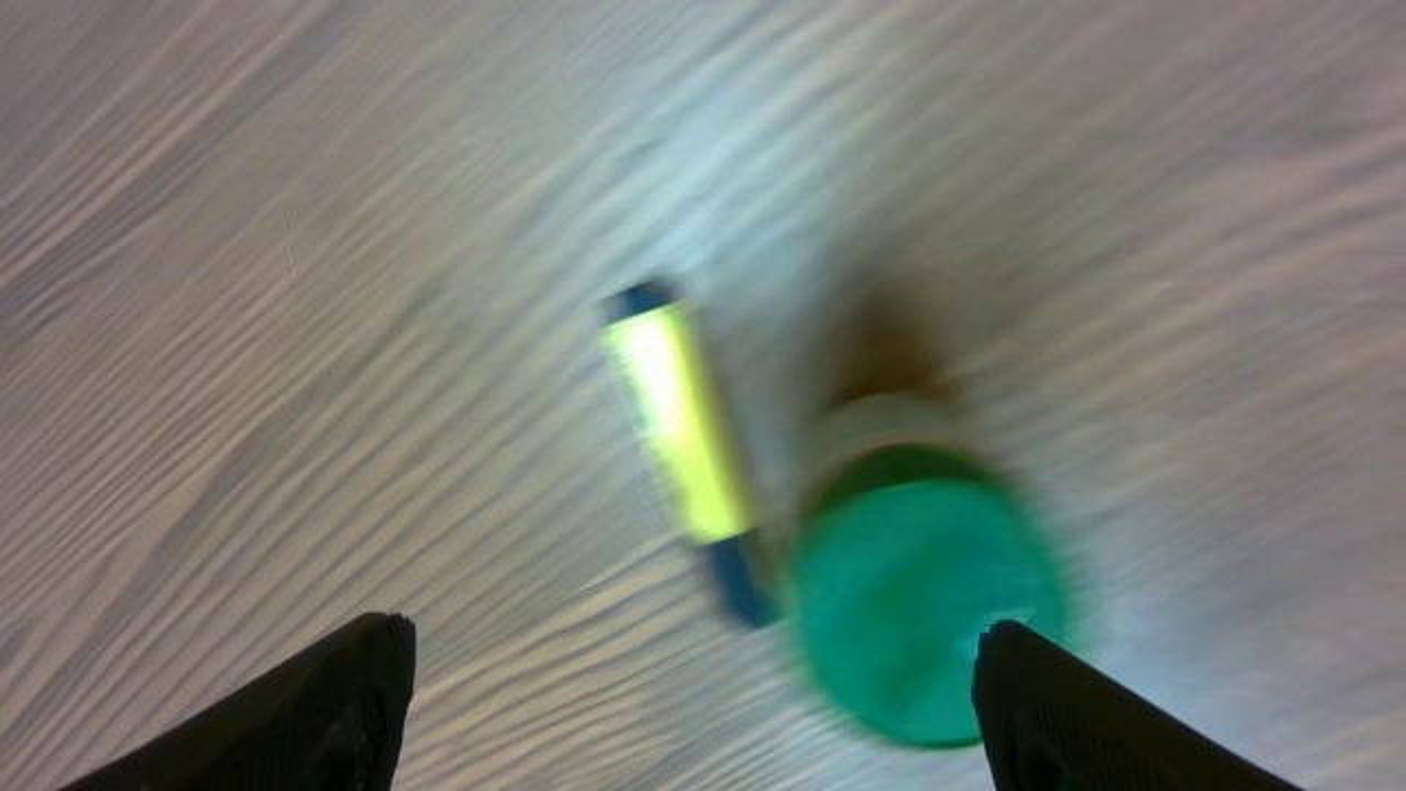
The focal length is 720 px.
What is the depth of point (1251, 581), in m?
0.23
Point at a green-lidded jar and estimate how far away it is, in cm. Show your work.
Location: (925, 563)
Endpoints: (806, 664), (1007, 486)
Apparent size = √((1007 - 806)² + (664 - 486)²) = 268 px
Actual size ≈ 6.0 cm
Distance = focal length · actual size / apparent size = 720 · 6.0 / 268 = 16.1 cm
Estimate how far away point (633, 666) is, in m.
0.27
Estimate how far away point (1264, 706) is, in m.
0.23
